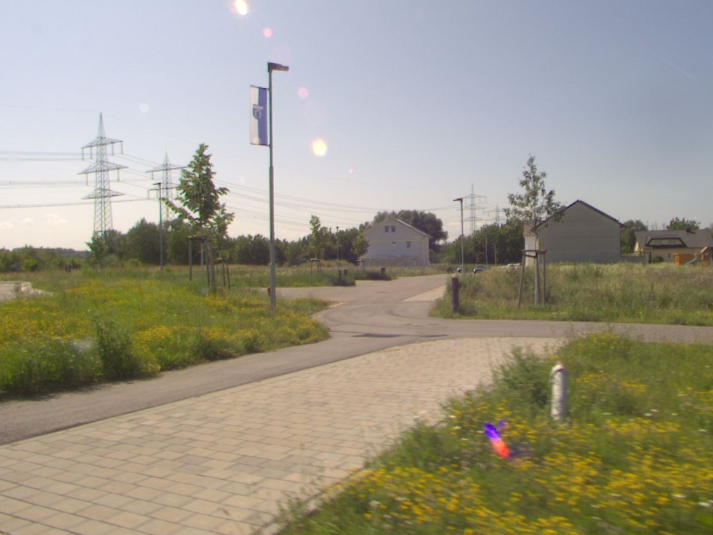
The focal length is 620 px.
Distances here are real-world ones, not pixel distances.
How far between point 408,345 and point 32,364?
5.97 m

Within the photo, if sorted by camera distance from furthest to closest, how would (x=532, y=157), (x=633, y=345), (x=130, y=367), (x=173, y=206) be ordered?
(x=173, y=206)
(x=532, y=157)
(x=633, y=345)
(x=130, y=367)

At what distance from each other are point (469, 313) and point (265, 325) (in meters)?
6.58

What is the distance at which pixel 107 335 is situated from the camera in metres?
8.60

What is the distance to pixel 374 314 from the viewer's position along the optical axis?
19980mm

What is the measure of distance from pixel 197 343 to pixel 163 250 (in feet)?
119

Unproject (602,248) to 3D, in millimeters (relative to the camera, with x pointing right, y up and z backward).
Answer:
(31018, 2340, -76500)

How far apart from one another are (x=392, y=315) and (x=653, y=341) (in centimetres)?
943

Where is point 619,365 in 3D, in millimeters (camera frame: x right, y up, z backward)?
(3580, -1283, -8300)

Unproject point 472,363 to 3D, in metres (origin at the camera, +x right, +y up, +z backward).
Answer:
(1.65, -1.30, -8.76)

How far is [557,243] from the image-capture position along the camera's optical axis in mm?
77801

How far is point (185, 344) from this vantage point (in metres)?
9.85

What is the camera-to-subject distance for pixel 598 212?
7657 cm

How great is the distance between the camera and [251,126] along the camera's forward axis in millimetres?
16398

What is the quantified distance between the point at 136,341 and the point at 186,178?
1080cm

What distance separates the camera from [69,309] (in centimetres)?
1302

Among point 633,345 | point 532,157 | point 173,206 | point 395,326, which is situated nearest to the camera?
point 633,345

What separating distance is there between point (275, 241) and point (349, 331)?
363 centimetres

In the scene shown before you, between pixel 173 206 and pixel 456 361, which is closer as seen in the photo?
pixel 456 361

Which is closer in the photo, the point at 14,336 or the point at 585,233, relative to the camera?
the point at 14,336

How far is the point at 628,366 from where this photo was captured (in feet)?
27.6

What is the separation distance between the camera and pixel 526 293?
22.2 m

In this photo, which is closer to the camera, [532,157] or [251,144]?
[251,144]
